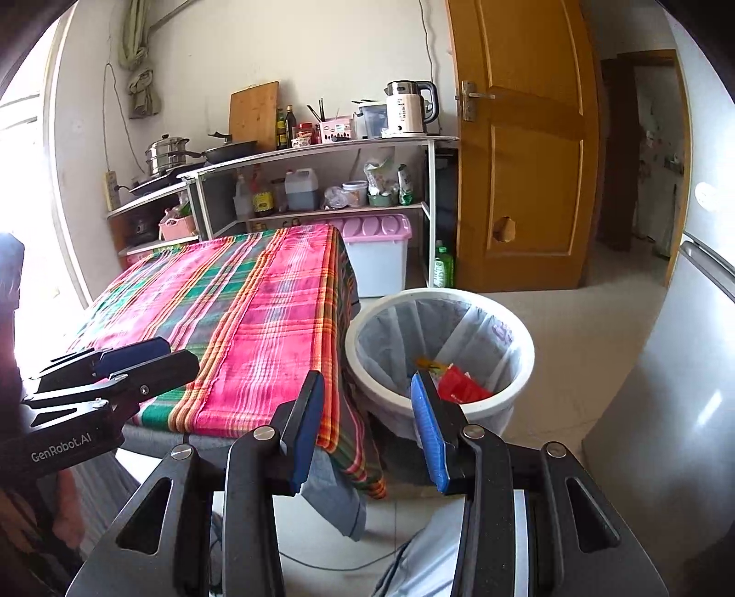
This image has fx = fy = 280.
Prompt: distance camera the point at (216, 94)
In centimetres, please. Just the number.
Response: 108.6

Prompt: The point at (272, 120) — depth (centimetres)? Just the number.
Response: 112.9

Prompt: Next, the distance between the point at (338, 285) and the point at (475, 231). In centimetres, please. Just the number.
Response: 91.2

